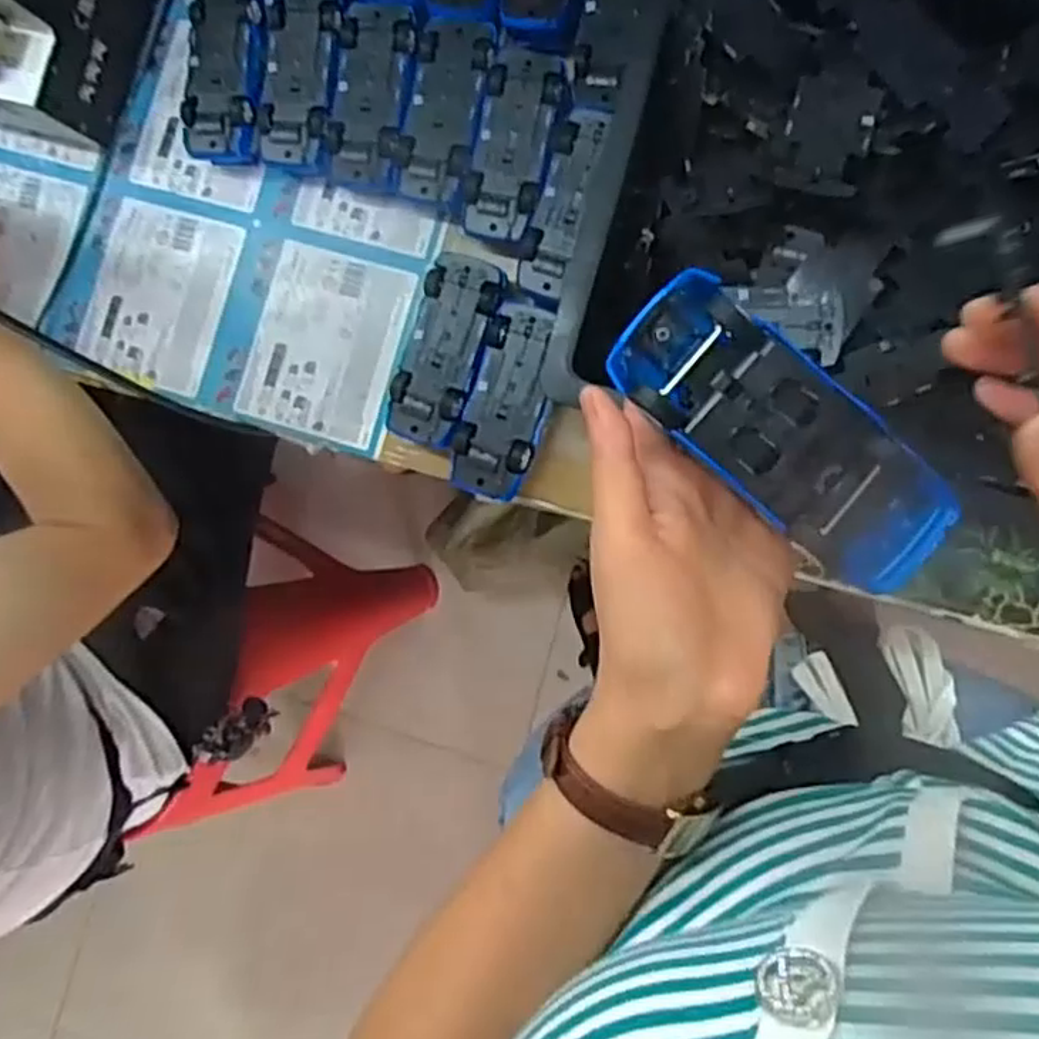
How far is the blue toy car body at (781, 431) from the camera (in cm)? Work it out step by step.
Endpoints: (642, 307), (927, 561)
Actual span ≈ 13.8 cm
Span in the image = √((927 − 642)² + (561 − 307)²) = 382 px
Focal length ≈ 870 px
Depth = focal length × actual span / span in the image = 870 × 13.8 / 382 = 31.4 cm
